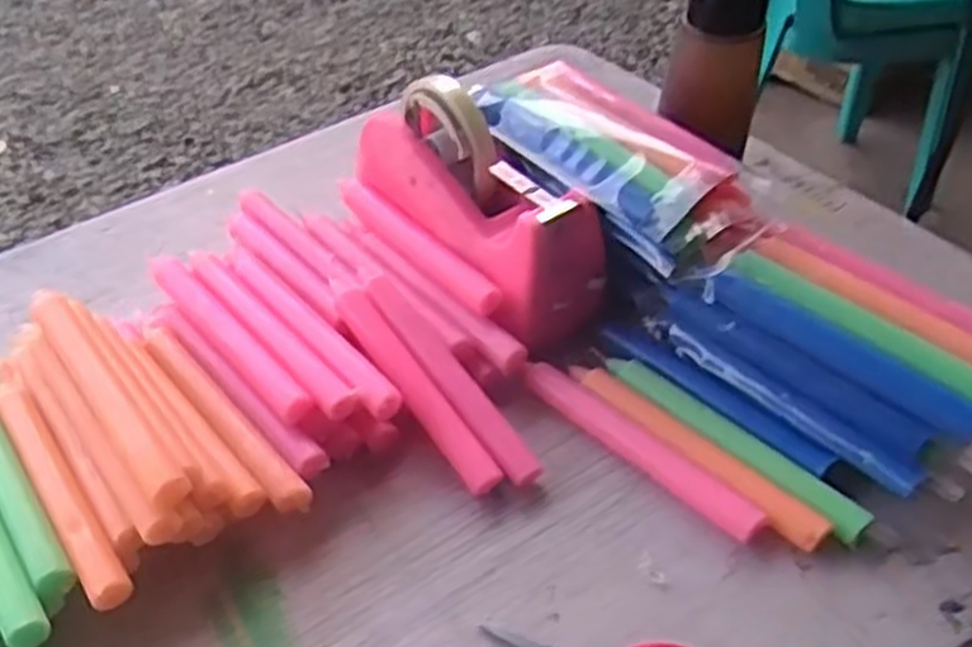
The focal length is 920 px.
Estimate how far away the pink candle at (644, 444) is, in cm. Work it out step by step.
Edge pixels: (524, 368), (757, 531)
Physical size: about 15.7 cm
Size in pixels = sqrt((757 - 524)^2 + (531 - 368)^2) = 284 px
Distance from the camera = focal length * physical size / size in pixels = 920 * 15.7 / 284 = 50.9 cm
